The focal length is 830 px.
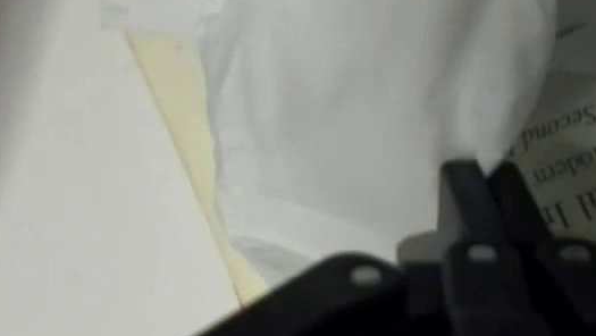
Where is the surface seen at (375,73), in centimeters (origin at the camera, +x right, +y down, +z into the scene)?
(1.5, -1.9, 16.4)

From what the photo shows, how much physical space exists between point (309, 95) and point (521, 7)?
0.149 ft

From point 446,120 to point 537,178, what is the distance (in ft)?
0.169

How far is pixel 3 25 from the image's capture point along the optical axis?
30.6 centimetres

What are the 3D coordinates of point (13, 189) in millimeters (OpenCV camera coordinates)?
(-107, 8, 318)

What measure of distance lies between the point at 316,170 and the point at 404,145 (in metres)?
0.020

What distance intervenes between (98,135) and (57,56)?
0.032m

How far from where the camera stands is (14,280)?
326 millimetres

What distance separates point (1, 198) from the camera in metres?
0.320

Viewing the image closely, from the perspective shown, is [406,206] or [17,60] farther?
[17,60]

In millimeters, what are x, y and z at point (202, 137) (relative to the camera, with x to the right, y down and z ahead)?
(-27, -9, 235)

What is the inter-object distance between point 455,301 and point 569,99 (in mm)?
102

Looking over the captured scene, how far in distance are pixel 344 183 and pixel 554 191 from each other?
0.062 m

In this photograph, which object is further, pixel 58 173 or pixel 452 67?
pixel 58 173

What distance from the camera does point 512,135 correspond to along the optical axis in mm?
165

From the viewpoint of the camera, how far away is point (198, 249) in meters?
0.293

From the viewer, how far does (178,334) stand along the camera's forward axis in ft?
0.993

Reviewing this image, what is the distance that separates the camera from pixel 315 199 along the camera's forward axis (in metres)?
0.176

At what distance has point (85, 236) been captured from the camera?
30.9 cm

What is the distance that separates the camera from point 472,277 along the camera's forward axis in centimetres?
12.1
